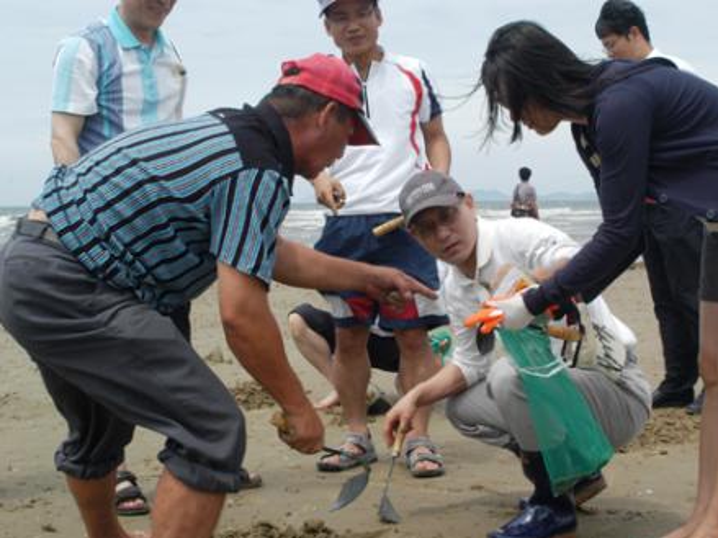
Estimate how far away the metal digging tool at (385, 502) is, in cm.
406.2
